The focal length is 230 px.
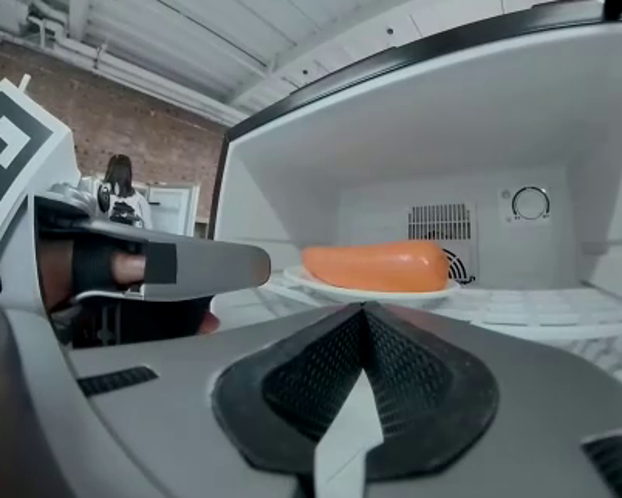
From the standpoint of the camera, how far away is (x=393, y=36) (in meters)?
1.326

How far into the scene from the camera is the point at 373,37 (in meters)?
1.391

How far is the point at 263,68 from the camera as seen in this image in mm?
1974

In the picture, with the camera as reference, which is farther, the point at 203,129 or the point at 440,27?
the point at 203,129

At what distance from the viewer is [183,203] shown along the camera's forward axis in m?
1.689

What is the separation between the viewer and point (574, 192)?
5.74 inches

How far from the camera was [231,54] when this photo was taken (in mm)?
1703

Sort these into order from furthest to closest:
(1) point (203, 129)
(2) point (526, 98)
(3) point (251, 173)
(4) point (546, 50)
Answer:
(1) point (203, 129) > (3) point (251, 173) > (2) point (526, 98) > (4) point (546, 50)

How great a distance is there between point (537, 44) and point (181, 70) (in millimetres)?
3212

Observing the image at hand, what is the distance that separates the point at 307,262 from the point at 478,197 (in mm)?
223

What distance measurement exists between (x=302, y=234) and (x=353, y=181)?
0.360 feet

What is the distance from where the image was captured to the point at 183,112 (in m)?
2.333

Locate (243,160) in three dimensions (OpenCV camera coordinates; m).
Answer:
(-0.084, -0.102, 0.267)

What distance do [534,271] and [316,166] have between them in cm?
29.5

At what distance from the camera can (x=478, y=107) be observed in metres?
0.111

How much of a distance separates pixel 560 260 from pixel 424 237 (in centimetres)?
17.2

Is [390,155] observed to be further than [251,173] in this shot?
No

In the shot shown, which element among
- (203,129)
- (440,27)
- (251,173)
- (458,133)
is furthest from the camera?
(203,129)

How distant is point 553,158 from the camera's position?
0.148 metres

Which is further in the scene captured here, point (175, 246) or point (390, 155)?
point (390, 155)

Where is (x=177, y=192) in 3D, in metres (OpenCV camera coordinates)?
(-1.024, -0.377, 1.684)

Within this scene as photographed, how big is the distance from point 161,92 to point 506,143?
2916 millimetres

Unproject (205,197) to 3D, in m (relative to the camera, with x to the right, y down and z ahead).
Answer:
(-1.267, -0.560, 2.699)
